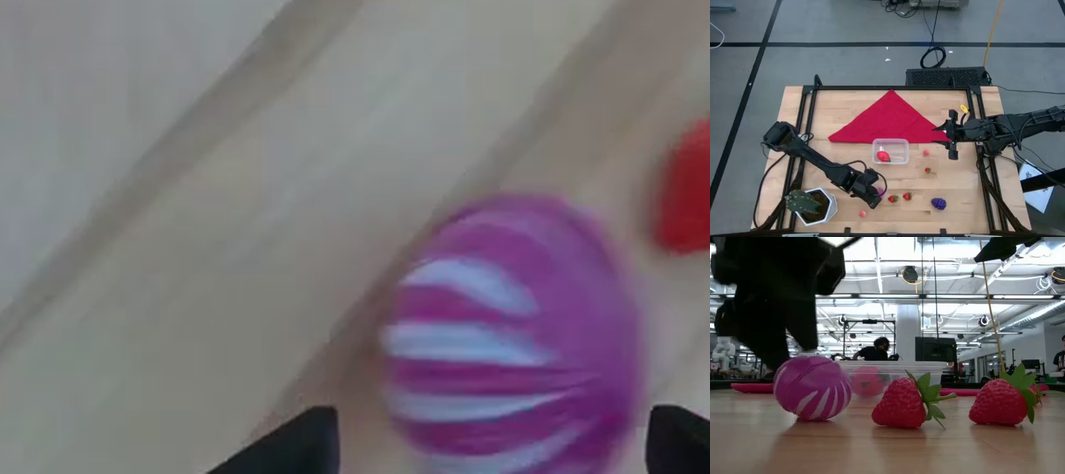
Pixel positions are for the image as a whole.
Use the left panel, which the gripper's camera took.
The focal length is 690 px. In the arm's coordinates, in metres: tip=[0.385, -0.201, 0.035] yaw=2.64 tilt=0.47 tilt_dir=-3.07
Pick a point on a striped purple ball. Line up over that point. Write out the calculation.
Striped purple ball: at (509, 351)
Going straight down, the gripper lands at: (501, 443)
Gap right in the picture ~ -0.001 m
Gap up in the picture ~ 0.015 m
Picture right, in the arm's axes = (cos(yaw), sin(yaw)) = (cos(2.64), sin(2.64)) = (-0.877, 0.481)
Picture up, in the arm's axes = (-sin(yaw), cos(yaw)) = (-0.481, -0.877)
Move = gap right * picture right + gap up * picture up = -0.001 * (-0.877, 0.481) + 0.015 * (-0.481, -0.877) = (-0.006, -0.014) m
Target = tip + move = (0.385, -0.201) + (-0.006, -0.014) = (0.379, -0.215) m
Length of the move = sqrt((-0.006)**2 + (-0.014)**2) = 0.015 m
Lined up already (within 0.02 m)? 0.015 < 0.02, so yes
